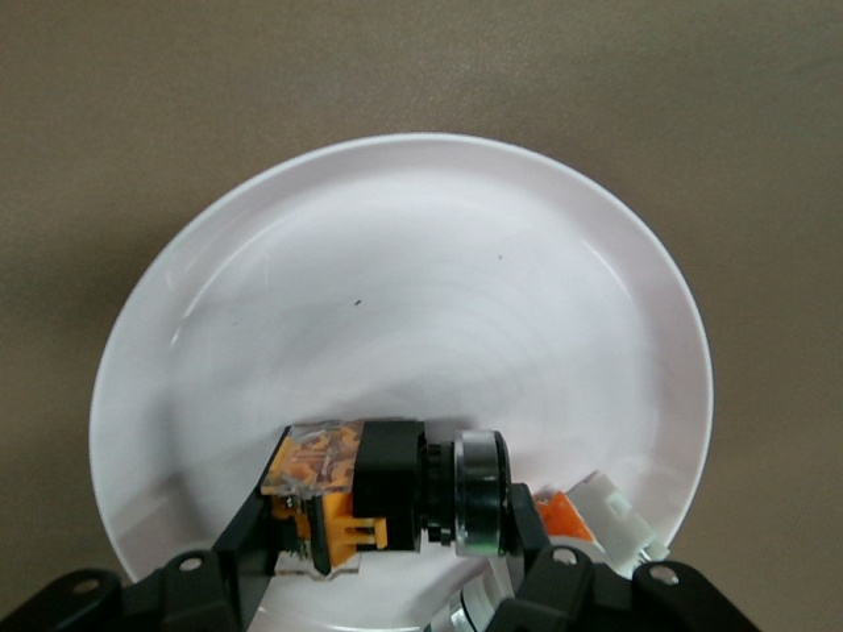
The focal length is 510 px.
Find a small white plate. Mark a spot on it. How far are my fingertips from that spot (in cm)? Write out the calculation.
Where the fingertips would meet: at (390, 503), depth ~ 16.4 cm
Small white plate: at (443, 277), depth ~ 15.4 cm
Ahead = object depth - fingertip depth = 15.4 - 16.4 = -1.0 cm
Right of the fingertips ~ 1.7 cm
Down from the fingertips ~ -7.2 cm
Total distance = sqrt(ahead**2 + right**2 + down**2) = sqrt((-1.0)**2 + 1.7**2 + (-7.2)**2) = 7.5 cm
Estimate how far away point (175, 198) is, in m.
0.14
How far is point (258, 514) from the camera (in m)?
0.14
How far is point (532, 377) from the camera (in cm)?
16.7
